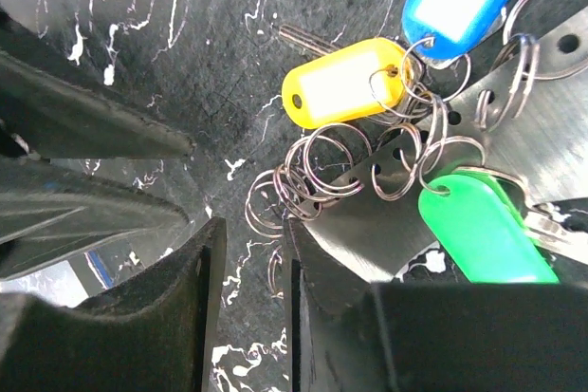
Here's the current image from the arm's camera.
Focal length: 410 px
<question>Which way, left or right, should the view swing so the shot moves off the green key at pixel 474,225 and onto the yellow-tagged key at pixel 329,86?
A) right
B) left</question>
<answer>B</answer>
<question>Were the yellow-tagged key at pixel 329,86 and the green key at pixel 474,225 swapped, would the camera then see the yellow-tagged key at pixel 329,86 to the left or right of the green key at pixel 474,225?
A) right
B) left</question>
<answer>A</answer>
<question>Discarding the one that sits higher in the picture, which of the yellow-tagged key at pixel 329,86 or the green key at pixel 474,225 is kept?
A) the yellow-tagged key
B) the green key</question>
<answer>B</answer>
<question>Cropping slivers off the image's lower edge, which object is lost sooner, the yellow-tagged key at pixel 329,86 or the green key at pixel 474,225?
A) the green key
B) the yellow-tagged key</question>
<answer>A</answer>
